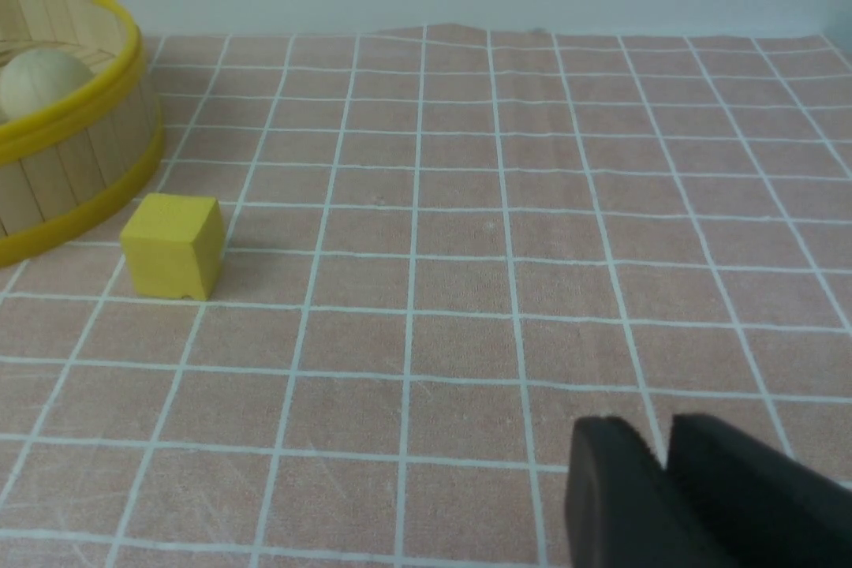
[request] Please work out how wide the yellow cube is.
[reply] 0.046 metres
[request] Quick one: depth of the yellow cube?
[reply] 0.320 metres
